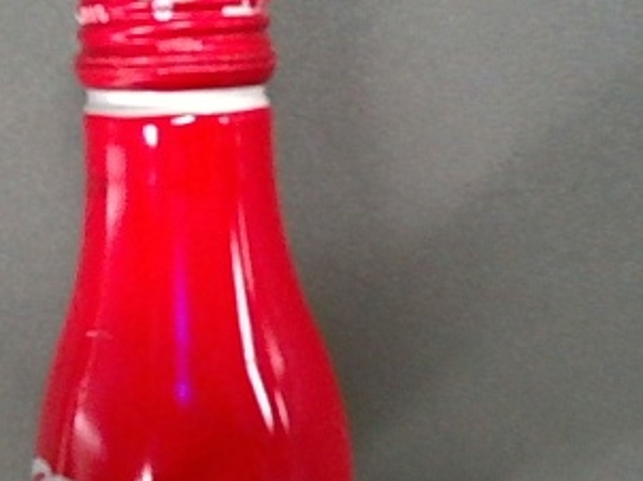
(1) Which one is more distant from the lens: the spot at pixel (331, 235) or the spot at pixel (124, 375)? Tell me briefly.
Solution: The more distant is the spot at pixel (331, 235).
(2) Is the spot at pixel (341, 382) at less than 0.07 m from the camera?
Solution: No.
(3) Can you tell me which is farther away, the spot at pixel (262, 290) or the spot at pixel (431, 64)? Tell me briefly.
Solution: The spot at pixel (431, 64) is further.
(4) depth of the spot at pixel (152, 222)
Tell me briefly.
Solution: The spot at pixel (152, 222) sits about 0.101 m away.
(5) The spot at pixel (116, 124) is how far from the camera? Tell me briefly.
Solution: Maybe 0.102 m.
